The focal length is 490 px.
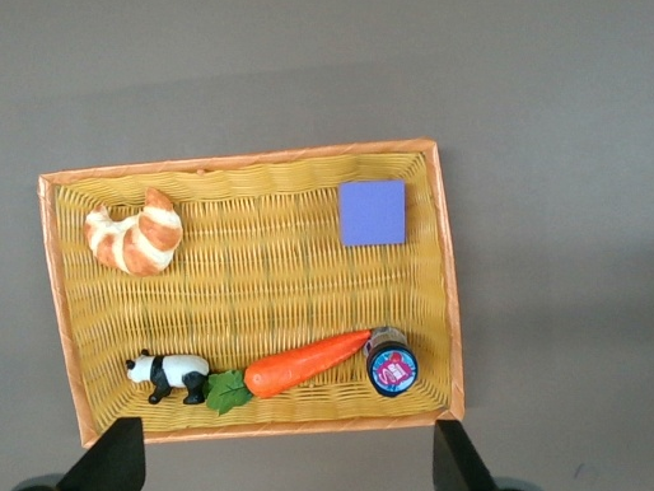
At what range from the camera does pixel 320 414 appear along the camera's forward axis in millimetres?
505

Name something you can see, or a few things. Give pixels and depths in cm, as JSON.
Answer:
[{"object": "tray", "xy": [62, 322], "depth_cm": 48.5}]

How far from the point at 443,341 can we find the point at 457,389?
48 mm

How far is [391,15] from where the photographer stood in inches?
20.90

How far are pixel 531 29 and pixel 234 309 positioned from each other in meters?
0.438

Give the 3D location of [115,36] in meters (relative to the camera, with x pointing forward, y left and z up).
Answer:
(0.532, 0.229, 0.226)

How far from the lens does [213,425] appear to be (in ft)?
1.637

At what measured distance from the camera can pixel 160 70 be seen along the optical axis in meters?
0.534

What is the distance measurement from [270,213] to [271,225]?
0.014 m

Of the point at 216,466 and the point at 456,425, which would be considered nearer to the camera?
the point at 456,425

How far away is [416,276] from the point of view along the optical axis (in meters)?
0.526

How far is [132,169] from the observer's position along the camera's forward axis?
48.1cm

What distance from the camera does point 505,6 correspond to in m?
0.530

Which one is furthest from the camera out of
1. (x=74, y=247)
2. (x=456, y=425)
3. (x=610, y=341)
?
(x=610, y=341)

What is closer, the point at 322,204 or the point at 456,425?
the point at 456,425

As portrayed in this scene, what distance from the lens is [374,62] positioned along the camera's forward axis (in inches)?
21.00

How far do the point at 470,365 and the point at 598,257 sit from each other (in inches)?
7.26

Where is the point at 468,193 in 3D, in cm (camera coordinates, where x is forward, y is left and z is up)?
(54.1, -15.4, 5.6)
